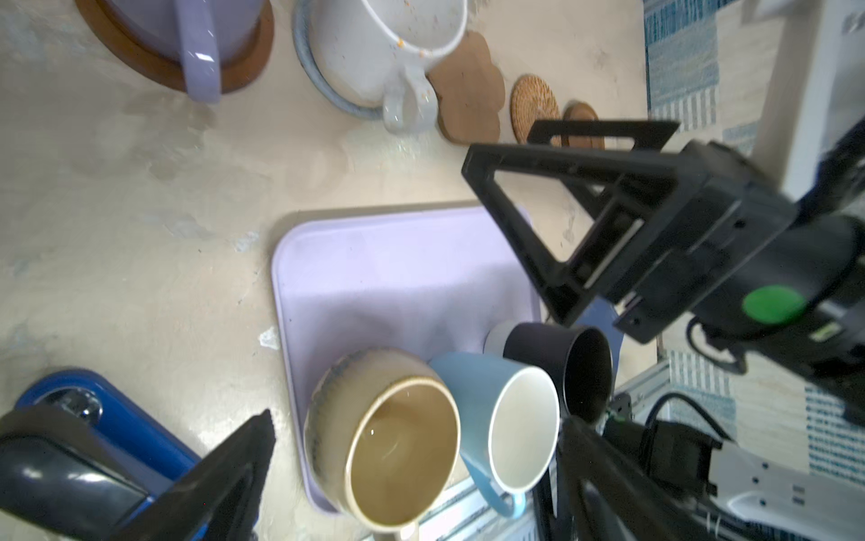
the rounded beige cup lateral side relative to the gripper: left
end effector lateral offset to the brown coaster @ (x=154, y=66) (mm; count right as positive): -160
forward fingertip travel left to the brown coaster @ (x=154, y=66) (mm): 160
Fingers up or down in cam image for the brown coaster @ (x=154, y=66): up
